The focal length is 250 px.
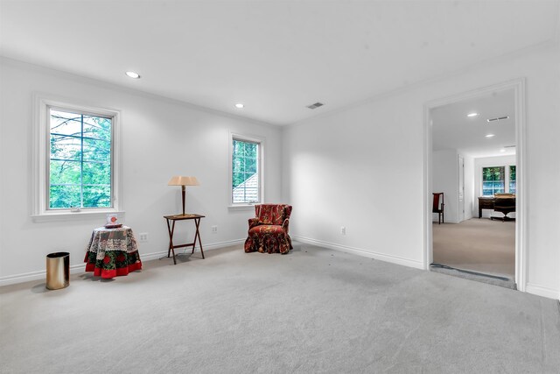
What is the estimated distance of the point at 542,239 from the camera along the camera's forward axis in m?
2.58

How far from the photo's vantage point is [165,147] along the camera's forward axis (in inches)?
160

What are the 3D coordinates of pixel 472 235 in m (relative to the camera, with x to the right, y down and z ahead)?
(4.50, 1.12, 5.93)

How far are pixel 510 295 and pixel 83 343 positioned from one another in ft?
12.4

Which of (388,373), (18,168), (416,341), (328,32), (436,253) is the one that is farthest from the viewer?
(436,253)

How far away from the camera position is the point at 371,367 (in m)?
1.55

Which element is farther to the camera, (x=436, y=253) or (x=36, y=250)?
(x=436, y=253)

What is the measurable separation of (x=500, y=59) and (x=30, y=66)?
536cm

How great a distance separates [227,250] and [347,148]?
9.15 feet

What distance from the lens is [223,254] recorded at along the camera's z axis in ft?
14.0

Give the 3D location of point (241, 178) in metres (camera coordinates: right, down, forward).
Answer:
(-0.80, -0.18, 5.20)

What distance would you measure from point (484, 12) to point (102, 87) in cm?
435

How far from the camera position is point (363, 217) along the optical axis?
4.16 metres

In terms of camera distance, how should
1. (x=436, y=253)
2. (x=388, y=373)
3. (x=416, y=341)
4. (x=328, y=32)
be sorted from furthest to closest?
(x=436, y=253), (x=328, y=32), (x=416, y=341), (x=388, y=373)

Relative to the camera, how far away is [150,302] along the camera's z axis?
245cm

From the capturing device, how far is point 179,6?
6.77 ft

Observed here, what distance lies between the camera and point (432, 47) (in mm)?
2619

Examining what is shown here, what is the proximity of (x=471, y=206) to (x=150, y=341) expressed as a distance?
11.7 m

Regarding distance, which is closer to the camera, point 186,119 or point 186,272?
point 186,272

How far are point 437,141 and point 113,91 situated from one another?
24.5 feet

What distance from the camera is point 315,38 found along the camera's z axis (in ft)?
8.16

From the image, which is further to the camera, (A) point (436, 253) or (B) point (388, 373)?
(A) point (436, 253)

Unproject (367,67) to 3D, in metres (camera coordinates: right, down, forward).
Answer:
(1.05, -1.43, 3.06)
